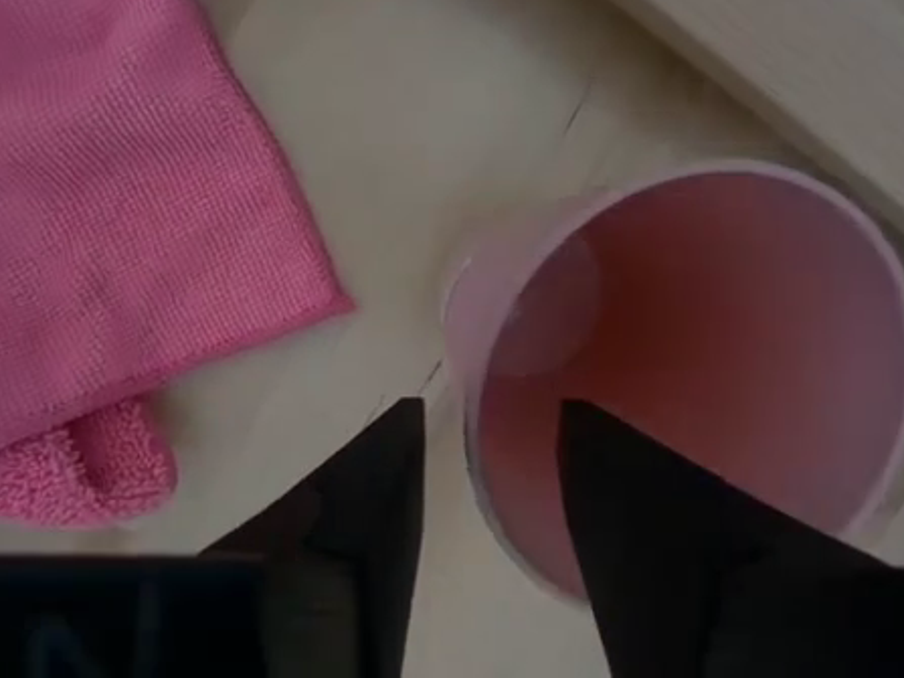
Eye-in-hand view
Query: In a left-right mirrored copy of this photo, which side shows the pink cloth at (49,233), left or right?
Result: Right
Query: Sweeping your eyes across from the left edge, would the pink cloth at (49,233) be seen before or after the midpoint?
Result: Before
